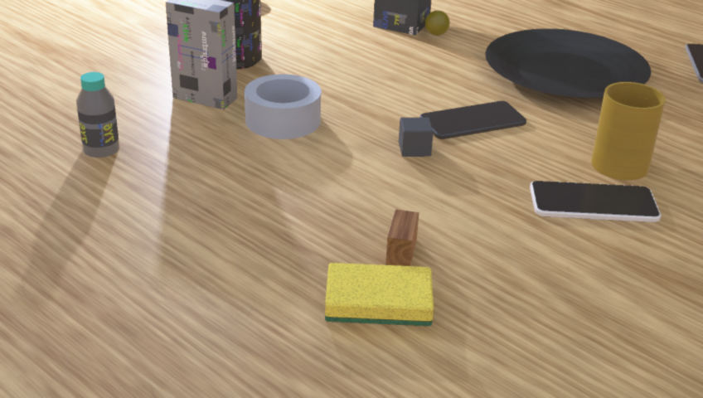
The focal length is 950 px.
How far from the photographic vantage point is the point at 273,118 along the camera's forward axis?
1308 millimetres

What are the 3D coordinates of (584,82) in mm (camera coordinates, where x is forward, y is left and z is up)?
(1500, -368, 184)

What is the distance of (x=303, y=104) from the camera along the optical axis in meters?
1.311

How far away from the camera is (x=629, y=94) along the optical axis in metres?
1.275

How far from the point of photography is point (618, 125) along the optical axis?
122.5 cm

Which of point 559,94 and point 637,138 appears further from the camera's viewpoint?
point 559,94

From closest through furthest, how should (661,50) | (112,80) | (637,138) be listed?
(637,138) < (112,80) < (661,50)

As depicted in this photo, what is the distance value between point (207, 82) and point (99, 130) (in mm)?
197

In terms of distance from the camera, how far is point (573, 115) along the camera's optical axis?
4.633ft

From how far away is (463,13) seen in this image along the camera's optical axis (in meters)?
1.737

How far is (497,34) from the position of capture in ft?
5.449

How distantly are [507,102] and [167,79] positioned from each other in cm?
52.3

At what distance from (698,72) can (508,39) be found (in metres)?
0.309

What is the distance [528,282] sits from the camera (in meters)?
1.068

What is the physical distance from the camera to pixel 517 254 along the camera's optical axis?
3.648ft

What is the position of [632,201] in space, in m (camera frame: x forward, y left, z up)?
(1.202, -0.355, -0.004)

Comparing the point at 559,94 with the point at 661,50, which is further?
the point at 661,50

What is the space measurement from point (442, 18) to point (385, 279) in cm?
72.3

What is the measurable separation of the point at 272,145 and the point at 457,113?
280mm

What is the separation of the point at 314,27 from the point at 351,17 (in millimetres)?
81

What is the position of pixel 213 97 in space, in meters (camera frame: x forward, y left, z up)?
(1.387, 0.201, 0.148)

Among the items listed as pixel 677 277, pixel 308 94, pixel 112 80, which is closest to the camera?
pixel 677 277
